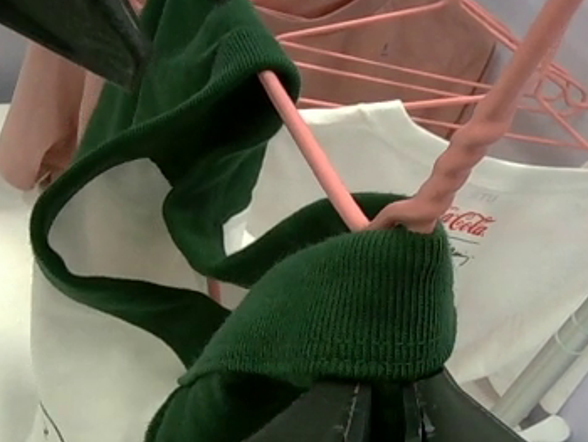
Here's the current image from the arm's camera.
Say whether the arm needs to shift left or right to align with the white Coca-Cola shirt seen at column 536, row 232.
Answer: Right.
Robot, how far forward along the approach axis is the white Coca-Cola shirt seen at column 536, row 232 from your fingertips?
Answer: About 0.281 m along the axis.
